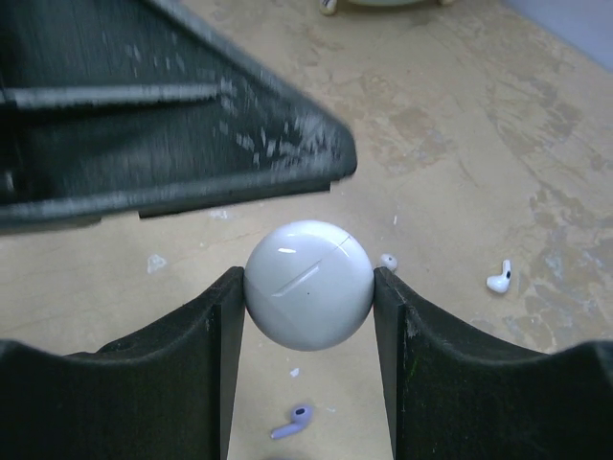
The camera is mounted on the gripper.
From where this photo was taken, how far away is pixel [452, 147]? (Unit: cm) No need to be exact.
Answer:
38cm
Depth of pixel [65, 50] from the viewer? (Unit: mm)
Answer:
80mm
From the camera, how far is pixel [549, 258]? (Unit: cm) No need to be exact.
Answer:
32cm
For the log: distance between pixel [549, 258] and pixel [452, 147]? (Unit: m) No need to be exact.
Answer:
0.14m
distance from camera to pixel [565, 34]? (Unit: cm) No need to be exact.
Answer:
46cm
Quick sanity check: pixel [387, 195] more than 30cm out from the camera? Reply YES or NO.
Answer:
YES
